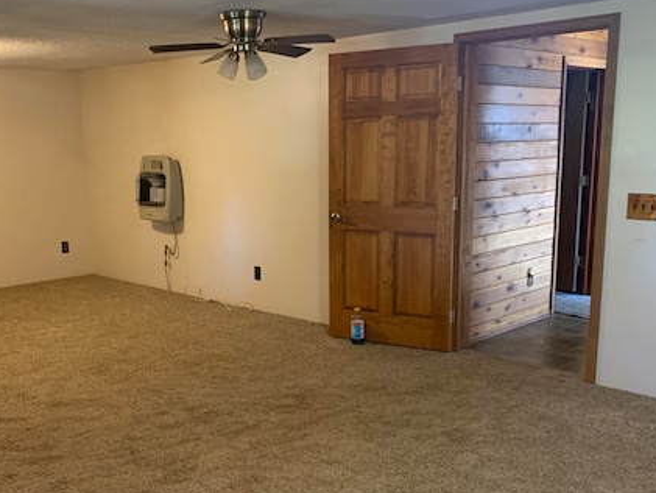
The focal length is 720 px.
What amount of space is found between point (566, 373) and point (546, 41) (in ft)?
8.05

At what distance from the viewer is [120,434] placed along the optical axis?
345 cm

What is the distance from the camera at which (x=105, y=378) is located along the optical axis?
4281 mm

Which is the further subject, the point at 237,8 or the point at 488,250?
the point at 488,250

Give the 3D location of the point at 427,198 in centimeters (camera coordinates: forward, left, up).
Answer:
(475, -64, 30)

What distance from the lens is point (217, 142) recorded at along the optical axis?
20.0ft

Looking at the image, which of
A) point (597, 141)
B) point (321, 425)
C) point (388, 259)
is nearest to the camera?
point (321, 425)

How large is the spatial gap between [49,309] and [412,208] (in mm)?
3253

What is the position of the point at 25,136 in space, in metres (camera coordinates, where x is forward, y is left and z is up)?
(6.97, 2.98, 1.09)

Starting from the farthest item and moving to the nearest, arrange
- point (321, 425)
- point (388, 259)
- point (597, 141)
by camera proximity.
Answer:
1. point (597, 141)
2. point (388, 259)
3. point (321, 425)

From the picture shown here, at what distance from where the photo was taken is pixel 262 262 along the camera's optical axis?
19.4 ft

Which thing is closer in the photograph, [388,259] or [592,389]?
[592,389]

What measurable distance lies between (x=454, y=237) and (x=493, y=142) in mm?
774

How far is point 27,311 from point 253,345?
2.25m

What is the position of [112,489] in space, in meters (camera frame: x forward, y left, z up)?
(2.91, 0.89, -1.01)

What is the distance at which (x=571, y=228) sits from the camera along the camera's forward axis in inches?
264

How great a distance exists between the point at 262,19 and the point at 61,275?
4.47 metres

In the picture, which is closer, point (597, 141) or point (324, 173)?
point (324, 173)

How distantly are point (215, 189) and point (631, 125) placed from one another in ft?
11.1

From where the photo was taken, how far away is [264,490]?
115 inches

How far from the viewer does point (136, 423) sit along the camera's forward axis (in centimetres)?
359

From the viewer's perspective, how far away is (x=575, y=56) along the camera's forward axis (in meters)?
5.78

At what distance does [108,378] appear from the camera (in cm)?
428
